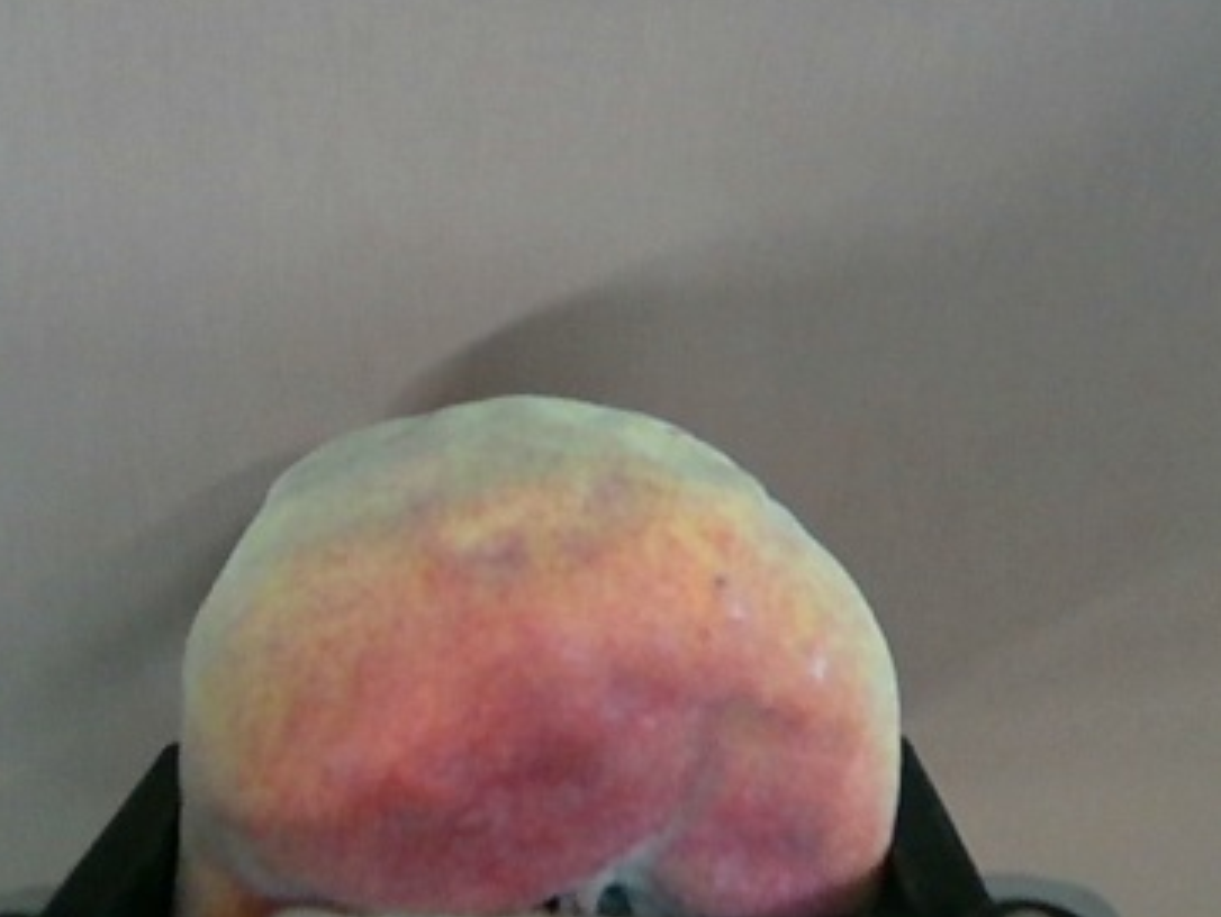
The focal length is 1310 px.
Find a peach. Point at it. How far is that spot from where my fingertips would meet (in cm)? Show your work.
Where the fingertips would meet: at (539, 780), depth: about 16.4 cm
Peach: at (524, 655), depth: about 10.7 cm
Ahead = object depth - fingertip depth = 10.7 - 16.4 = -5.7 cm
Right of the fingertips: about 0.3 cm
Down from the fingertips: about -3.1 cm
Straight-line distance = sqrt(ahead^2 + right^2 + down^2) = sqrt((-5.7)^2 + 0.3^2 + (-3.1)^2) = 6.5 cm
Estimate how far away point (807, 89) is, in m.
0.168
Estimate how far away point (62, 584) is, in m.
0.166
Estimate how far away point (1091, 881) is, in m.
0.206
